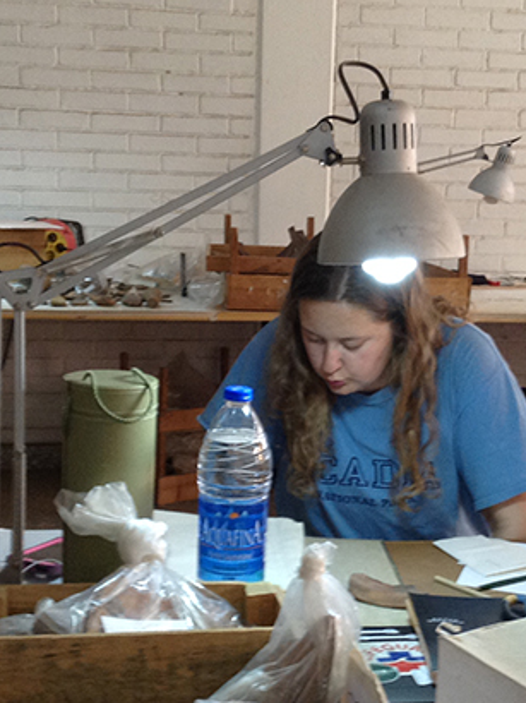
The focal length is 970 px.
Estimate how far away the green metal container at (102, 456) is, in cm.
133.0
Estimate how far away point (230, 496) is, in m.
1.40
